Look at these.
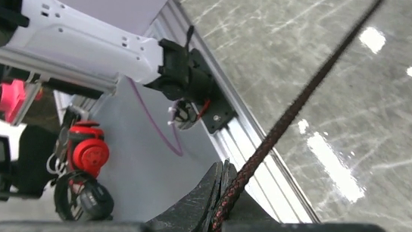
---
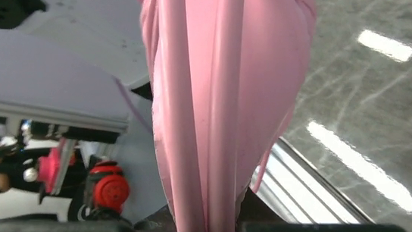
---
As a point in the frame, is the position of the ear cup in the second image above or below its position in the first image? Below.
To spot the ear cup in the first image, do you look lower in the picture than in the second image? No.
